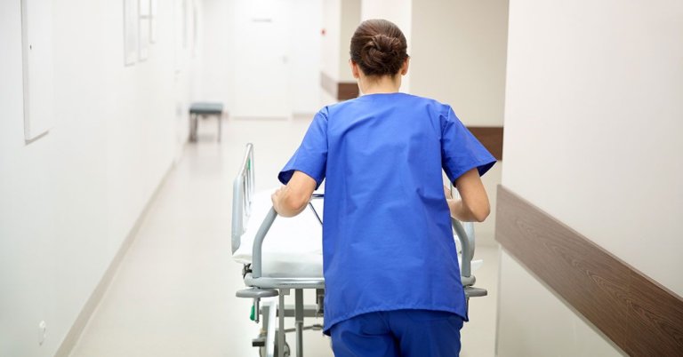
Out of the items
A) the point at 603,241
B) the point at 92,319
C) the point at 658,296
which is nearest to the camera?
the point at 658,296

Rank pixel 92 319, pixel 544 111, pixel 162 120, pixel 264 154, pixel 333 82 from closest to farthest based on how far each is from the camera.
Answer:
1. pixel 544 111
2. pixel 92 319
3. pixel 162 120
4. pixel 264 154
5. pixel 333 82

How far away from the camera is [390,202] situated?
2.33 metres

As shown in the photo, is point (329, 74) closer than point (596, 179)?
No

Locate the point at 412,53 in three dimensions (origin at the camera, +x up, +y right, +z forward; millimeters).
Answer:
(965, 546, 6723)

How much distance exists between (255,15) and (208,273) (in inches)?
390

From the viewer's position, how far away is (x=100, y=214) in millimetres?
5062

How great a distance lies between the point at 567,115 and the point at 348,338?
1261 millimetres

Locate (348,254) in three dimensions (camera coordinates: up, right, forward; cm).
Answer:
(-21, 2, 238)

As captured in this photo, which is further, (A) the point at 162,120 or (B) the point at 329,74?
(B) the point at 329,74

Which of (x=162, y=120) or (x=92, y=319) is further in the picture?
(x=162, y=120)

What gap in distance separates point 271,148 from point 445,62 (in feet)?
17.2

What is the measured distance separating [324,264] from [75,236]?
2199 millimetres

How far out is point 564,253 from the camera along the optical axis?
308 cm

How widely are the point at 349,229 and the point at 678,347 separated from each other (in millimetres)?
907

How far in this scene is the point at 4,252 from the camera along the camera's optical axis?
9.95 feet

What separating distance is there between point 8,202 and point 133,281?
268 centimetres

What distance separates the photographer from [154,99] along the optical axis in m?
8.16

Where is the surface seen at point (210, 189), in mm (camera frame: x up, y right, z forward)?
(-115, -1351, 8969)

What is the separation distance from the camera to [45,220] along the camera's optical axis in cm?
367

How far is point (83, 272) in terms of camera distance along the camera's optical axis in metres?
4.55

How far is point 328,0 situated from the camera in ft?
50.7

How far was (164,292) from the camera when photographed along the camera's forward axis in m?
5.41
